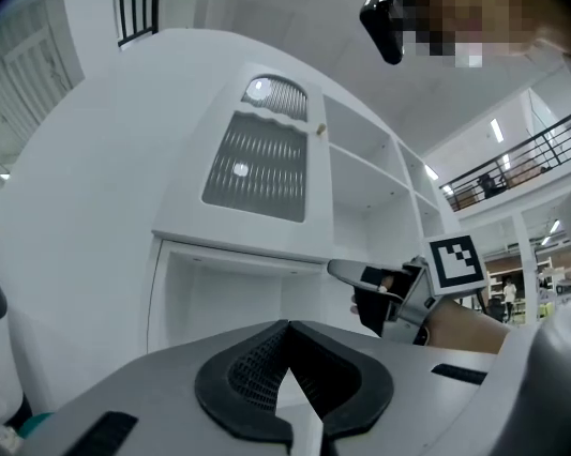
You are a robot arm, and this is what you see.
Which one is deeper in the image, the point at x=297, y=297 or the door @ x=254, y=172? the point at x=297, y=297
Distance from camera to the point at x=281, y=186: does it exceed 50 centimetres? no
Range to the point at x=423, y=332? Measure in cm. approx. 12.3 centimetres
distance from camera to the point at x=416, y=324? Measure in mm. approx. 122 millimetres
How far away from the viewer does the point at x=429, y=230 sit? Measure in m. approx. 0.634 metres
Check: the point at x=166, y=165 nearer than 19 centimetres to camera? no
